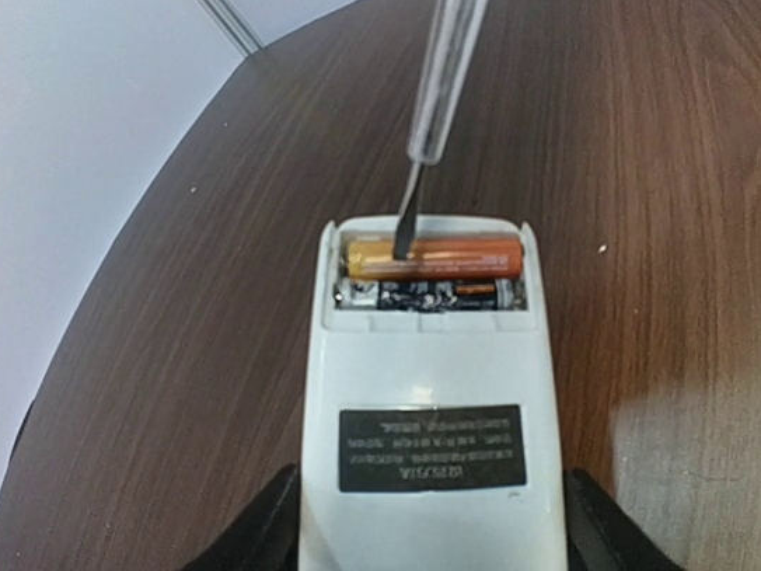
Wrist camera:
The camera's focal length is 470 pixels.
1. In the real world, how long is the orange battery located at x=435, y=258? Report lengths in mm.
Approximately 43 mm.
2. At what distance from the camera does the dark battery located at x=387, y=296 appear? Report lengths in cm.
That's 11.0 cm.
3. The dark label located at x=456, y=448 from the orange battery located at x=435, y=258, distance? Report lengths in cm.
~4.6 cm
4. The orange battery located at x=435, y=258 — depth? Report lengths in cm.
11.4 cm, roughly.
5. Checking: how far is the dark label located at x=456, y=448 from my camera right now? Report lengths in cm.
It's 8.7 cm away.
